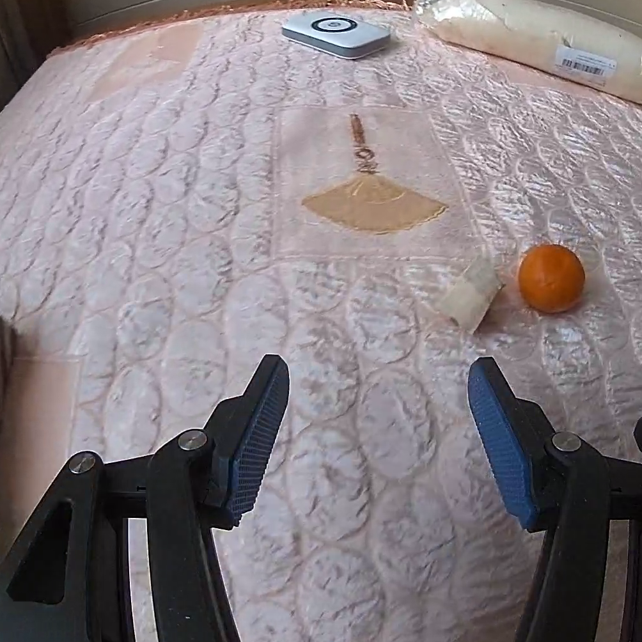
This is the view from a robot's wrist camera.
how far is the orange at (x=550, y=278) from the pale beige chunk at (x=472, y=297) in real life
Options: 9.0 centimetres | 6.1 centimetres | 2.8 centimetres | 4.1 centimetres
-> 4.1 centimetres
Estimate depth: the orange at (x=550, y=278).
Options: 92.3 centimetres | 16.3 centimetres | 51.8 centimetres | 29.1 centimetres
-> 16.3 centimetres
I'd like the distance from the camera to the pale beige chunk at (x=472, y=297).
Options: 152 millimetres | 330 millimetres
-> 152 millimetres
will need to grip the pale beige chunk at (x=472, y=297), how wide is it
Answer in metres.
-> 0.017 metres.
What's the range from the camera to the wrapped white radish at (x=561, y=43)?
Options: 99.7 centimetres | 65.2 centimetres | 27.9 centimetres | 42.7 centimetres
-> 27.9 centimetres
